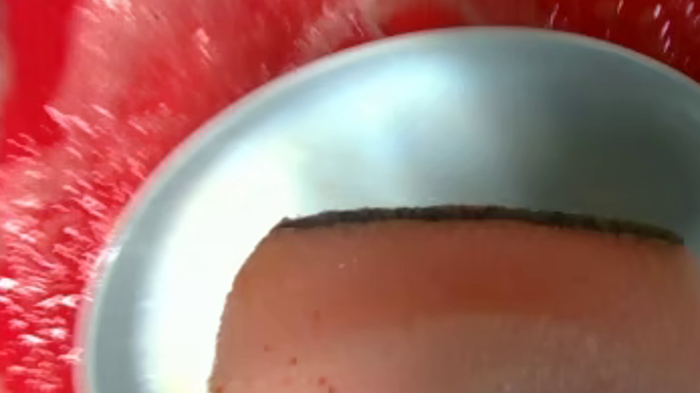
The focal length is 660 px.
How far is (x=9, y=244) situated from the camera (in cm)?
16.1

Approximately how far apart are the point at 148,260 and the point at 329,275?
9.6 cm

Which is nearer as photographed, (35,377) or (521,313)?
(521,313)

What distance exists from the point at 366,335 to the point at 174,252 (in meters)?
0.099

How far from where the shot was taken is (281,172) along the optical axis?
160mm

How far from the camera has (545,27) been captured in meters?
0.152

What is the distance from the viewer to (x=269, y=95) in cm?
15.2

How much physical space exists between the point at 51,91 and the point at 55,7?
0.056 ft

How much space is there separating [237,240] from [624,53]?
0.104m

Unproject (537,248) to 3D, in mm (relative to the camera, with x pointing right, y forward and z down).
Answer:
(24, 81, 7)

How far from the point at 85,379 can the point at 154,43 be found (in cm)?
8.9

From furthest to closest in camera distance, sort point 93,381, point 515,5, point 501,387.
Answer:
point 93,381 > point 515,5 > point 501,387

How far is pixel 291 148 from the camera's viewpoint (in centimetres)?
15.7

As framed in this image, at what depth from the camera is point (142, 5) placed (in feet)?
0.466

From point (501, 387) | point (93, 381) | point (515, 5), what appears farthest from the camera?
point (93, 381)

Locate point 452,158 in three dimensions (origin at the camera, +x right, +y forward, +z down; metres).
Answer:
(0.024, 0.154, -0.009)

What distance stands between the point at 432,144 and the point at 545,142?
0.027 m

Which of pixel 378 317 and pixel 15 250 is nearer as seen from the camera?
pixel 378 317

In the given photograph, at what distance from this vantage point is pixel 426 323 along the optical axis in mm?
77

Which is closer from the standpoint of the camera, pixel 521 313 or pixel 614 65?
pixel 521 313

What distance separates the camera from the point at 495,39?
149 mm

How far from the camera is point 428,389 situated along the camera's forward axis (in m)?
0.075

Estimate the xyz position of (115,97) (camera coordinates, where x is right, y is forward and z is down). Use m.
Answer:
(-0.048, 0.149, -0.020)
